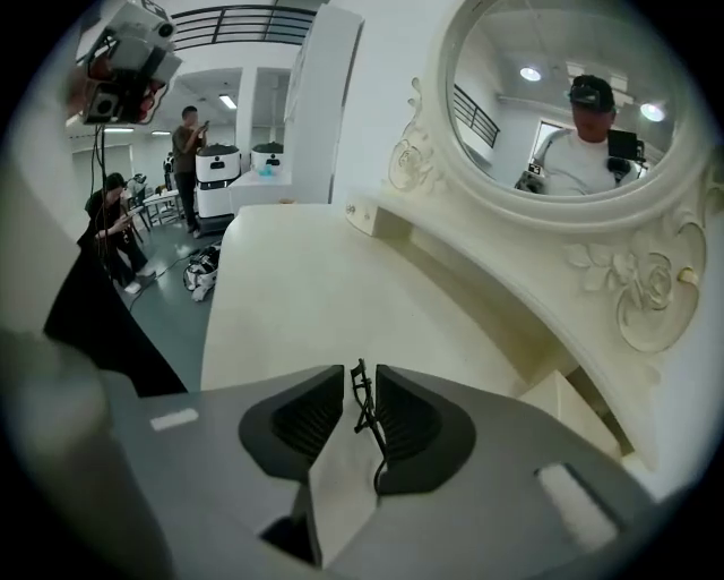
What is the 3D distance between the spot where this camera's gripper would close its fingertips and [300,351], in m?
0.07

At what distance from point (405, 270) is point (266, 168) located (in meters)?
1.53

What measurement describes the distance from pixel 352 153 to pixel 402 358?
914 millimetres

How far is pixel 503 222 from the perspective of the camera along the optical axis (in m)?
0.23

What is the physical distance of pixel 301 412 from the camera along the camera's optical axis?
63mm

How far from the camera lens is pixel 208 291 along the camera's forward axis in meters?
1.11

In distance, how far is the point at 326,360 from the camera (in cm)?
15.3

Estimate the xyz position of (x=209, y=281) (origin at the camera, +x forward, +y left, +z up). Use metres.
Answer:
(1.101, 1.218, 0.051)

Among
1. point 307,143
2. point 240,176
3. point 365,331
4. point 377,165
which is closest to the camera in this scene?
point 365,331

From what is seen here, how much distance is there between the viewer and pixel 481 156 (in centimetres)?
24.3

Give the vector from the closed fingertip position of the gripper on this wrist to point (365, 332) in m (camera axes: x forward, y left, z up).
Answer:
(0.083, -0.011, 0.003)

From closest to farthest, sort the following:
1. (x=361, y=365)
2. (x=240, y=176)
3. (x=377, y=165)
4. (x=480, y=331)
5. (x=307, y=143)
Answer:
(x=361, y=365)
(x=480, y=331)
(x=377, y=165)
(x=307, y=143)
(x=240, y=176)

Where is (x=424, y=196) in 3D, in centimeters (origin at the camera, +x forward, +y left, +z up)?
(37.0, -15.0, 22.0)

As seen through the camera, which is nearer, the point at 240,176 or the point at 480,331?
the point at 480,331

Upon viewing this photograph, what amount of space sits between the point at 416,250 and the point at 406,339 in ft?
0.87

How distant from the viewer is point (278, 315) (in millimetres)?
182

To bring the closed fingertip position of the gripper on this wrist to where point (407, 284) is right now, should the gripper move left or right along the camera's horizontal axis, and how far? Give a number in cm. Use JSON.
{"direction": "right", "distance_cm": 8.3}

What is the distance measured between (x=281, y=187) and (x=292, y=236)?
805mm

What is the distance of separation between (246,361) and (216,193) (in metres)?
2.41

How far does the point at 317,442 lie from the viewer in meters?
0.07

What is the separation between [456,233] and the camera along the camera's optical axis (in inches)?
9.36

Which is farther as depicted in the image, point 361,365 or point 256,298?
point 256,298

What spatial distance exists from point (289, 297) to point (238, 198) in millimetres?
1019

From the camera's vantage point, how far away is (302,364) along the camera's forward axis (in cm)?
14.5

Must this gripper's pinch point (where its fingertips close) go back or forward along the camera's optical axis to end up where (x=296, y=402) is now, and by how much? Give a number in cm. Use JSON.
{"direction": "back", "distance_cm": 4.6}

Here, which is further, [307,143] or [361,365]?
[307,143]

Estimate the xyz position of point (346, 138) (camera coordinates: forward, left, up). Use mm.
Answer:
(747, 84, 801)
